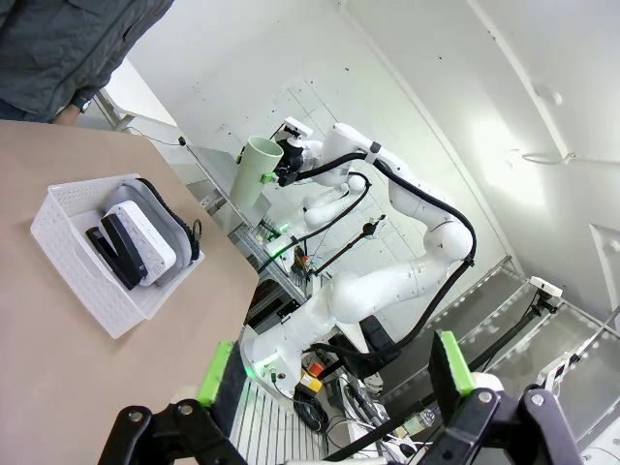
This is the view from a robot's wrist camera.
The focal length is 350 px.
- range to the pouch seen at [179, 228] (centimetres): 56.2
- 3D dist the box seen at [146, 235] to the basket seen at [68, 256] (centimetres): 15.3
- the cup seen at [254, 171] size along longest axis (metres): 0.178
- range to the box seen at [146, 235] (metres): 0.504
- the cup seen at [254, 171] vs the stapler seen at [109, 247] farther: cup
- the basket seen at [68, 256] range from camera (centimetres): 36.0
